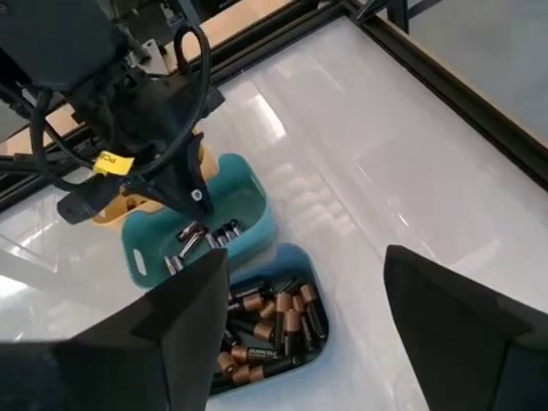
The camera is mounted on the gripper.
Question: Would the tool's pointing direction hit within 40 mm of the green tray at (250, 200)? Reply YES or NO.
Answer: NO

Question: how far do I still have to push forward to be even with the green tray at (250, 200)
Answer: It's 303 mm.

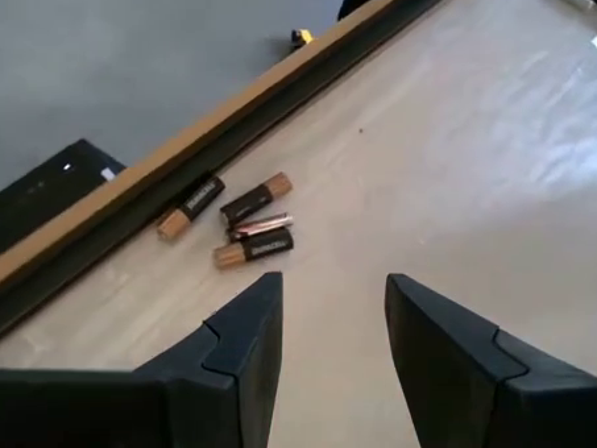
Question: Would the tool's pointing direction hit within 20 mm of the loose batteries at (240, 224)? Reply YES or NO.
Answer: NO

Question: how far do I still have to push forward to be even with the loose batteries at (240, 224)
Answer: It's 150 mm.

